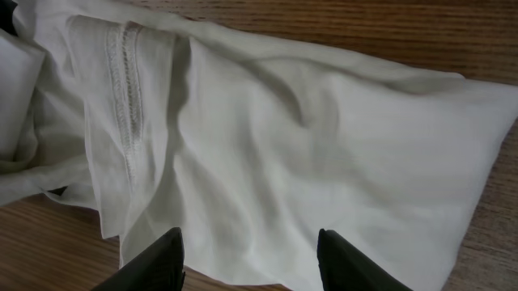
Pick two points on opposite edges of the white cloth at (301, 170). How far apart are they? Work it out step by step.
Actual size: about 27.6 cm
Opposite edges: (44, 117), (474, 207)
Apparent size = sqrt((474 - 44)^2 + (207 - 117)^2) = 439 px
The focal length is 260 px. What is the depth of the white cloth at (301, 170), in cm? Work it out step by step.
Depth = focal length * actual size / apparent size = 260 * 27.6 / 439 = 16.3 cm
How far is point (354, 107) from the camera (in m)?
0.134
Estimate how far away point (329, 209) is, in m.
0.149
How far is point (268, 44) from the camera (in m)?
0.145
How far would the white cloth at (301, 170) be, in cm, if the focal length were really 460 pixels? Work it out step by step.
Depth = focal length * actual size / apparent size = 460 * 27.6 / 439 = 28.9 cm
